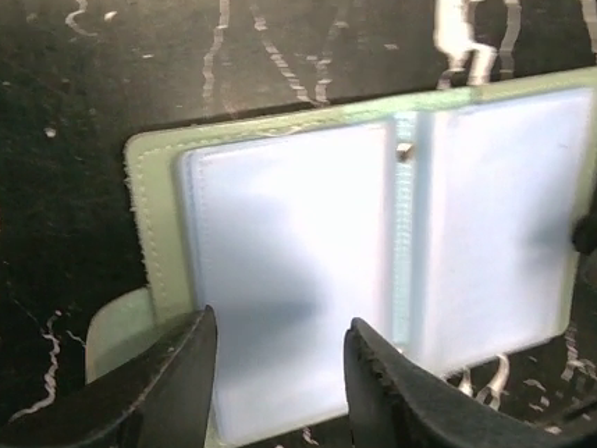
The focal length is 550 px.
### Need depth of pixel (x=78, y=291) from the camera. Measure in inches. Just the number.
5.5

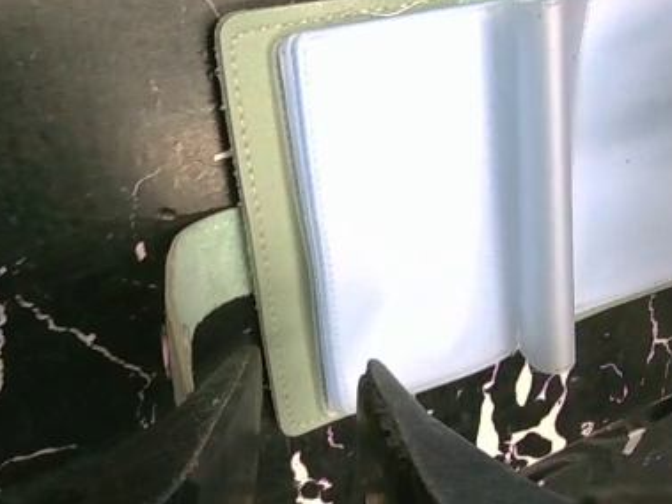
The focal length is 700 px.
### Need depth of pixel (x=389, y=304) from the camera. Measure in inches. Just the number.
6.8

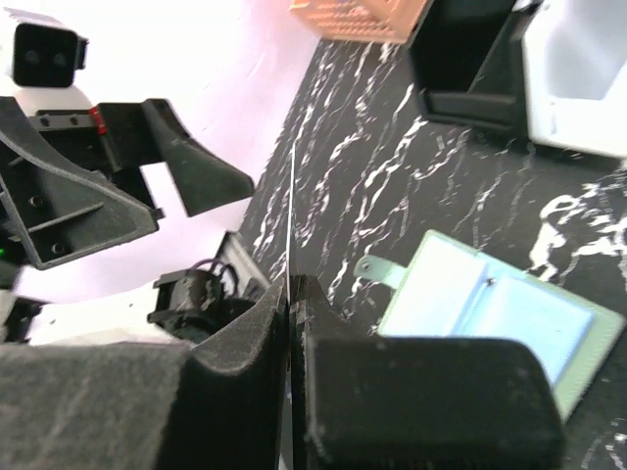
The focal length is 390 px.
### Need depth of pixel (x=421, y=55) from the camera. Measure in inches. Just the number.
12.5

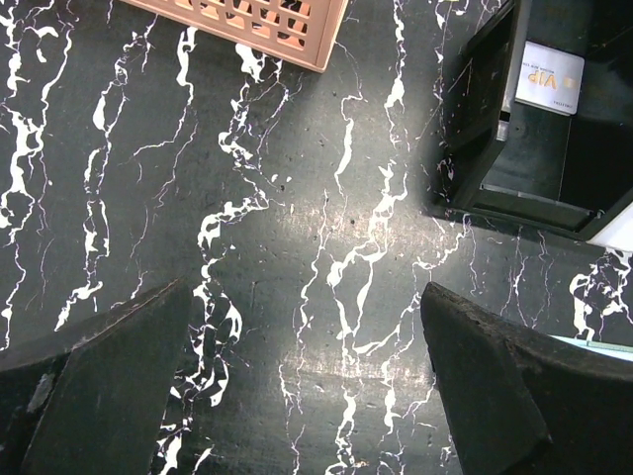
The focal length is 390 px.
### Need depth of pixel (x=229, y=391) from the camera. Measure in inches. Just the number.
11.9

